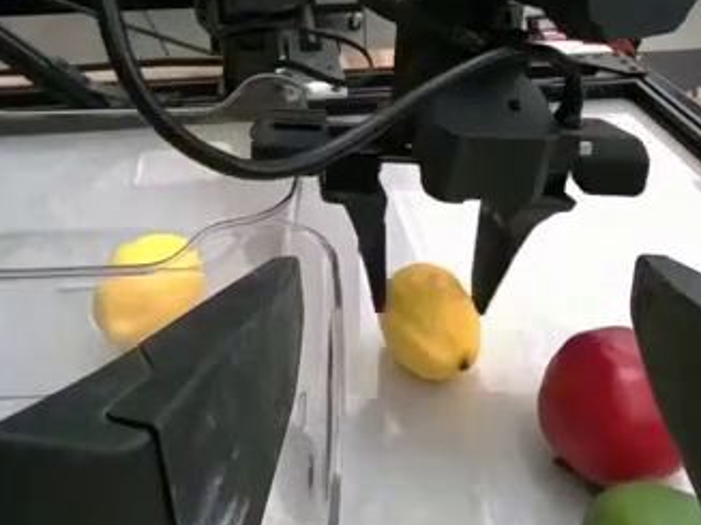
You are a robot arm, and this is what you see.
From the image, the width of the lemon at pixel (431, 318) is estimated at 5 centimeters.
